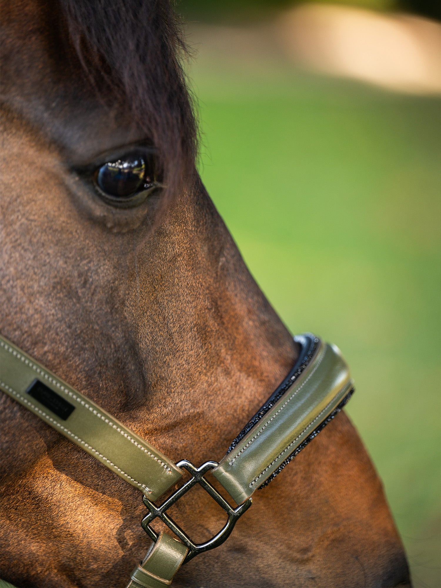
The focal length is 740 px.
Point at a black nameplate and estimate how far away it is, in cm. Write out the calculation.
Pixel: (50, 399)
Opposite edges: (30, 384), (70, 414)
Apparent size = √((70 - 30)² + (414 - 384)²) = 50 px
Actual size ≈ 2.8 cm
Depth = focal length × actual size / apparent size = 740 × 2.8 / 50 = 41.4 cm
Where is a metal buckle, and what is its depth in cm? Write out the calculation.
Pixel: (178, 494)
Opposite edges: (141, 525), (249, 498)
Apparent size = √((249 - 141)² + (525 - 498)²) = 111 px
Actual size ≈ 6.9 cm
Depth = focal length × actual size / apparent size = 740 × 6.9 / 111 = 46.0 cm
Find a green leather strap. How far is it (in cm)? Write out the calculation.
Pixel: (285, 423)
Opposite edges: (227, 490), (342, 357)
Apparent size = √((342 - 227)² + (490 - 357)²) = 176 px
Actual size ≈ 11.1 cm
Depth = focal length × actual size / apparent size = 740 × 11.1 / 176 = 46.7 cm
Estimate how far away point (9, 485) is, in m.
0.444
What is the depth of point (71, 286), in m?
0.420
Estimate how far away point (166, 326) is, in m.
0.449
